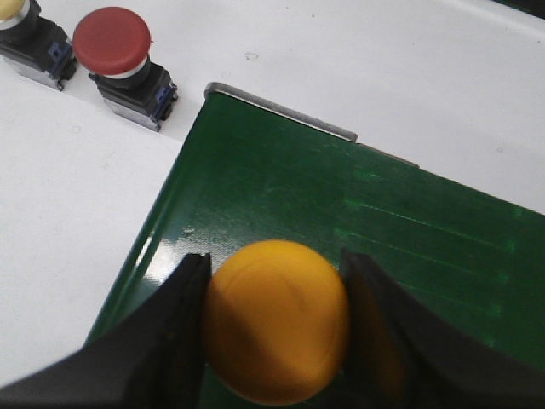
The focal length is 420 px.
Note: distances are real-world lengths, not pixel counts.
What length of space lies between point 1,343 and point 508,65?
376 mm

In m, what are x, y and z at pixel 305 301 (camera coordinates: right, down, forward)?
(0.008, 0.029, 0.105)

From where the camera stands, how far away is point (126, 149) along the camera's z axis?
273 millimetres

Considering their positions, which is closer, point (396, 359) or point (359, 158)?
point (396, 359)

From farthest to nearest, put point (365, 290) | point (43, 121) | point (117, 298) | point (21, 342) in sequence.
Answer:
point (43, 121)
point (21, 342)
point (117, 298)
point (365, 290)

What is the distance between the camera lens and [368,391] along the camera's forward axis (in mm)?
98

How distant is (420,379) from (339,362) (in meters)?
0.03

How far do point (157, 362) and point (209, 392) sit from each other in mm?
110

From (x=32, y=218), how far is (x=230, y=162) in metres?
0.14

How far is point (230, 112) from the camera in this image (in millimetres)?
206

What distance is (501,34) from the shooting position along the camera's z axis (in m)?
0.31

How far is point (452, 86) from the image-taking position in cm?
29.8

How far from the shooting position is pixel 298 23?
30.7 cm

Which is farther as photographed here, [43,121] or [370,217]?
[43,121]

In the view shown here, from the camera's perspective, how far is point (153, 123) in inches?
10.34

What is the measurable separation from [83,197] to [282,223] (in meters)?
0.14

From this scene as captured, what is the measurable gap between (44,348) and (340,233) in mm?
181

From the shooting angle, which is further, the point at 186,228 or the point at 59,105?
the point at 59,105

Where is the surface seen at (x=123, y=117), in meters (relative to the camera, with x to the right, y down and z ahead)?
(-0.100, -0.045, 0.278)

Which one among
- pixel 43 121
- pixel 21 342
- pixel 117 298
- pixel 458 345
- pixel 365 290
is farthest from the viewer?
pixel 43 121

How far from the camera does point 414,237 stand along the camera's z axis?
194 millimetres

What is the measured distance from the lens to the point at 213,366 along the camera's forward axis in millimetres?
104

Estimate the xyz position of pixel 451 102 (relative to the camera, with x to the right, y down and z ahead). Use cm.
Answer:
(12.5, -5.8, 29.4)
